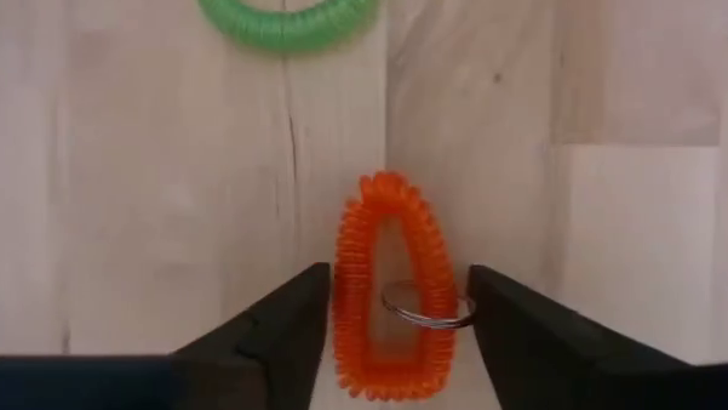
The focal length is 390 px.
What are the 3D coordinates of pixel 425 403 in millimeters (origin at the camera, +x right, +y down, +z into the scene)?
(18, 57, 112)

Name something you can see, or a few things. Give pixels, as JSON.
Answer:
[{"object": "metal ring", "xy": [424, 307]}]

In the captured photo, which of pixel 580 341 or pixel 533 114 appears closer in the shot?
pixel 580 341

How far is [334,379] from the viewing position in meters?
0.113

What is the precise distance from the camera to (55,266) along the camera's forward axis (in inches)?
4.59

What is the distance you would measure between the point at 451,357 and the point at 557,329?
4.1 centimetres

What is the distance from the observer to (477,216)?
109 millimetres

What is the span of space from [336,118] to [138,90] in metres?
0.058

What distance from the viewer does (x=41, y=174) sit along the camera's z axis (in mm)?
116

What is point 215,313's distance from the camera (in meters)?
0.114

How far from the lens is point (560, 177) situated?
0.108 m

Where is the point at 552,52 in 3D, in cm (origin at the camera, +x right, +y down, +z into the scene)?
(5.2, -4.2, 10.7)

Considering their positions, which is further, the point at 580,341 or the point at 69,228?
the point at 69,228

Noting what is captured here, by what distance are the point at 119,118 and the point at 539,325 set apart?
122 millimetres

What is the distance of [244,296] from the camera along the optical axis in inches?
4.48

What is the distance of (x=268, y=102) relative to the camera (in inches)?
4.40

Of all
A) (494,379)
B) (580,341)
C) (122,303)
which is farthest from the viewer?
(122,303)

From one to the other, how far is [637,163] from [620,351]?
0.068 m
